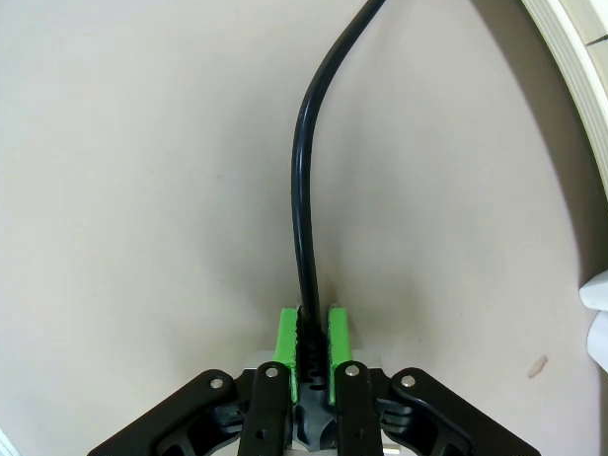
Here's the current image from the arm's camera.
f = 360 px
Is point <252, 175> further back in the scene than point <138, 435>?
Yes
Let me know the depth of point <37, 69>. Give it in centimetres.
14.2 centimetres
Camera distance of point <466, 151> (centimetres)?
15.2 centimetres
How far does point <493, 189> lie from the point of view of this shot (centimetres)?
15.4 centimetres
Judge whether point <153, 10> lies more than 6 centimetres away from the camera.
Yes
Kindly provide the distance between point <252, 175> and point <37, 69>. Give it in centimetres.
13.9 centimetres
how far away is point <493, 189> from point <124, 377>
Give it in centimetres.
21.0 centimetres
